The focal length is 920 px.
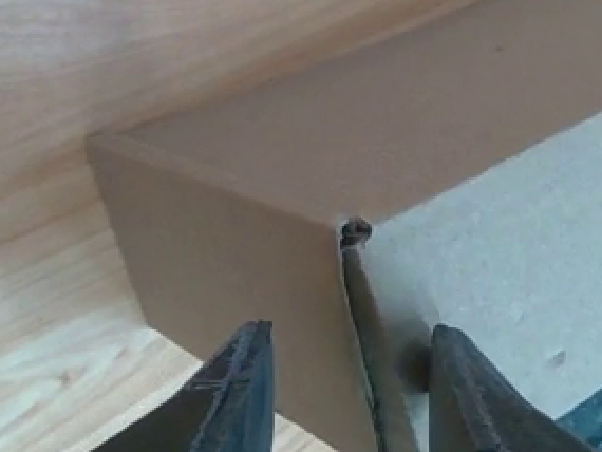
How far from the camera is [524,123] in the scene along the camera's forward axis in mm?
170

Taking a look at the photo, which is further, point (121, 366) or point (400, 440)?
point (121, 366)

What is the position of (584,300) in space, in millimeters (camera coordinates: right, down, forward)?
(52, 14, 166)

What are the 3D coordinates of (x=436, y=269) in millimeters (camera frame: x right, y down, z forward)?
(22, 7, 149)

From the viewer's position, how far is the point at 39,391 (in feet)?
0.706

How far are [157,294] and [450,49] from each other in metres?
0.094

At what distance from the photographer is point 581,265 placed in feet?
0.541

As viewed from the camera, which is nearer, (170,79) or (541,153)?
(541,153)

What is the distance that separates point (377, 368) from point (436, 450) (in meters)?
0.032

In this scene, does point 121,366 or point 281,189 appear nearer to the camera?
point 281,189

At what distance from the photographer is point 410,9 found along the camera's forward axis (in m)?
0.255

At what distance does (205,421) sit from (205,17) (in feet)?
0.458

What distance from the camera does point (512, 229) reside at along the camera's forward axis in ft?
0.515

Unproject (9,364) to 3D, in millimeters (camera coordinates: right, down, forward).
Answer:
(-66, 31, 210)

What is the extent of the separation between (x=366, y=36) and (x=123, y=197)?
85 millimetres

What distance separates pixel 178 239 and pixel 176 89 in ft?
0.150

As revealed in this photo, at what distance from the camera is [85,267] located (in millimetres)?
215

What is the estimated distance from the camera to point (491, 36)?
230 millimetres

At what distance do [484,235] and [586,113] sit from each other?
36 mm

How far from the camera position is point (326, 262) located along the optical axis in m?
0.149

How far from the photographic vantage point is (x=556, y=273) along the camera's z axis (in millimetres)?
162
